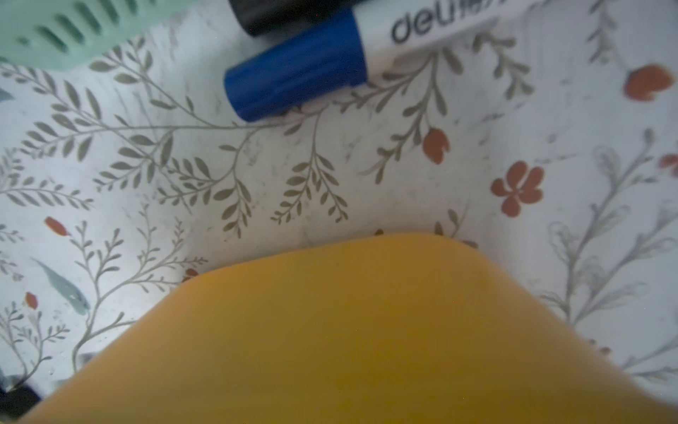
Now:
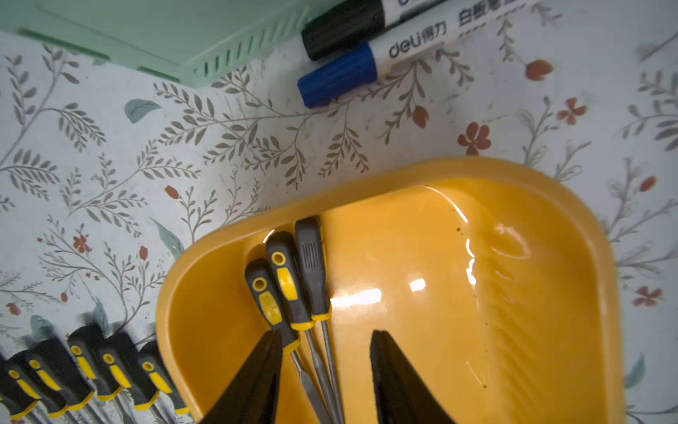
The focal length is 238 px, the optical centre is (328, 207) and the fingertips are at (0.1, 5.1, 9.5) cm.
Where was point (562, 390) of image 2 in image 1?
out of view
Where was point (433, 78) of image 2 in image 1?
[464, 83]
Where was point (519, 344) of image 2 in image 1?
out of view
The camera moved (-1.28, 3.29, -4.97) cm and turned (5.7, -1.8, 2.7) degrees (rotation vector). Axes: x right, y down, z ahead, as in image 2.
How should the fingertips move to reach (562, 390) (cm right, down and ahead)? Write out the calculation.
Match in image 1: out of view, so can't triangulate
Estimated depth ~ 11.1 cm
Right of the camera ~ 11.0 cm
Down from the camera ~ 8.0 cm
Offset = (right, down, depth) - fingertips = (11.0, 8.0, 11.1) - (0.1, 5.1, 9.5) = (10.9, 2.9, 1.6) cm
Would closing now pinch that exact spot? no
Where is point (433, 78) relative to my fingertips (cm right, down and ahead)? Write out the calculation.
Match in image 1: (464, 83)
Lens distortion: small
Without the rotation = (464, 83) rotated by (-5.7, 1.8, -2.7) degrees = (462, 104)
Disparity in x = 462 - 433 = 29 px
Pixels from centre = 462 - 328 = 134 px
Depth = (focal length * move right - pixels from centre * move ahead) / disparity = (238 * (-1.28) - 134 * (-4.97)) / 29 = (-304.64 - (-665.98)) / 29 = 361.34 / 29 = 12.5 cm
Right of the camera ~ 5.5 cm
Down from the camera ~ -6.4 cm
Offset = (right, down, depth) - fingertips = (5.5, -6.4, 12.5) - (0.1, 5.1, 9.5) = (5.4, -11.5, 3.0) cm
Would closing now pinch that exact spot? no
